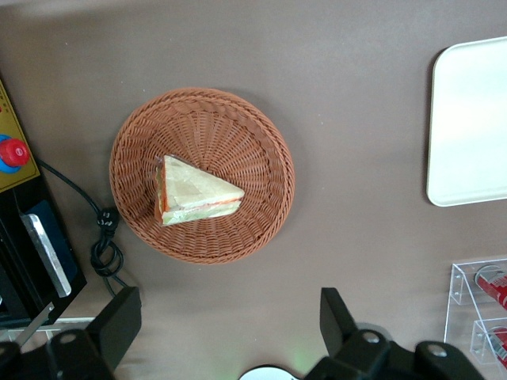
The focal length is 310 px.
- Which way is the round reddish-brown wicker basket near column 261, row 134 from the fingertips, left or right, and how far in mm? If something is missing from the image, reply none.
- 23 millimeters to the right
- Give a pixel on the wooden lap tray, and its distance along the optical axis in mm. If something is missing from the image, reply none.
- none
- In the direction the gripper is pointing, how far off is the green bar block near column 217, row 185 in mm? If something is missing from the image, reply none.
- none
